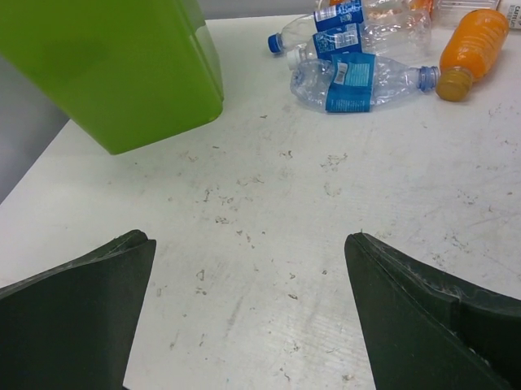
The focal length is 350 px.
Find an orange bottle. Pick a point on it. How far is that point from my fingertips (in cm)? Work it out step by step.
Where the fingertips would meet: at (247, 237), depth ≈ 14.9 cm
Orange bottle: at (474, 46), depth ≈ 44.4 cm
Forward = object depth − fingertip depth = 44.4 − 14.9 = 29.5 cm
Right of the fingertips ≈ 28.2 cm
Down from the fingertips ≈ -20.6 cm
Straight-line distance = √(forward² + right² + down²) = √(29.5² + 28.2² + (-20.6)²) = 45.7 cm
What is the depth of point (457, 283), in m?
0.089
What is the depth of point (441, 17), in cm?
54.8
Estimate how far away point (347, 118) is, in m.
0.515
